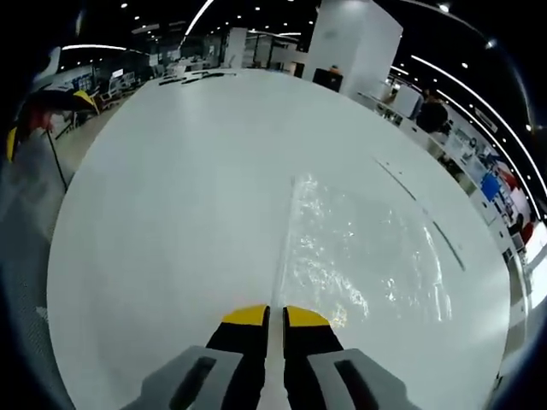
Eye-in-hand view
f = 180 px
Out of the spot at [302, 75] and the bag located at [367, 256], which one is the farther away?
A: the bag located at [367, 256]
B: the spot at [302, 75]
B

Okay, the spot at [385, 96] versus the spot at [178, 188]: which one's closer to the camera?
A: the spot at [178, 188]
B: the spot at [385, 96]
A

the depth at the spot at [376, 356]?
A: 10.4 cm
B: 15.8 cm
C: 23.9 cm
A

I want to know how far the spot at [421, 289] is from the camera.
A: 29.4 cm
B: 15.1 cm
B

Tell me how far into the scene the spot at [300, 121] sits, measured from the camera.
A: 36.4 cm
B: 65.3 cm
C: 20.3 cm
A

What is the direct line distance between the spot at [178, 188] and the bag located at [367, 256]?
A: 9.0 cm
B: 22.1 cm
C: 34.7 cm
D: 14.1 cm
B

